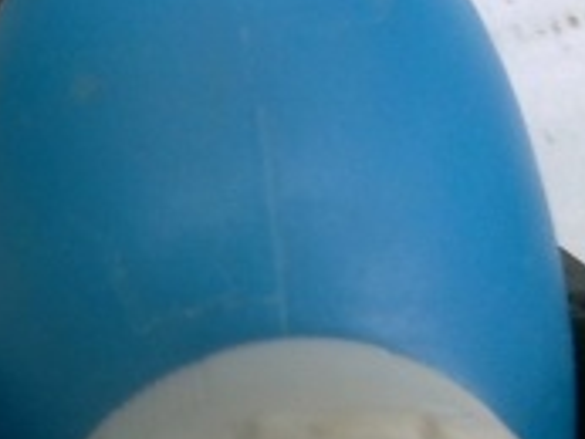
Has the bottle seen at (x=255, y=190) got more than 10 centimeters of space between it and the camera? no
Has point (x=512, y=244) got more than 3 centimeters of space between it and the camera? yes
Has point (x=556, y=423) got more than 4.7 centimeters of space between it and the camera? yes
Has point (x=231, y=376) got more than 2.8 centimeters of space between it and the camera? yes
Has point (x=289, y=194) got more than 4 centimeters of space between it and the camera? yes
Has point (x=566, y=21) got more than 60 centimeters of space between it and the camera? no
